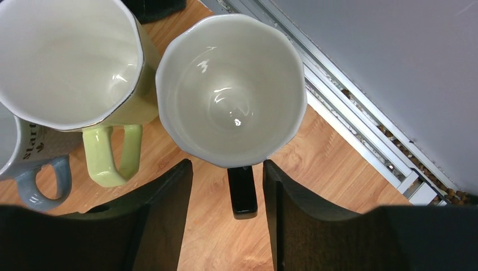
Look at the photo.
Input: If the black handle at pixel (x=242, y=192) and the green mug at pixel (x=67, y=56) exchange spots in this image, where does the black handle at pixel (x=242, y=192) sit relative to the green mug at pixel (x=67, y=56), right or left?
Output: Left.
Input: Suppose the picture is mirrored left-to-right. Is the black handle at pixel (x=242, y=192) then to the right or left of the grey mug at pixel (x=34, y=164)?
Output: Left.
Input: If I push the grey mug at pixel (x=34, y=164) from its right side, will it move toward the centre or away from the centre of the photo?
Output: Away from the centre.
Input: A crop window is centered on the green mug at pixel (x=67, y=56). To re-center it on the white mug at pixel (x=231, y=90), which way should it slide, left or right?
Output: Right.
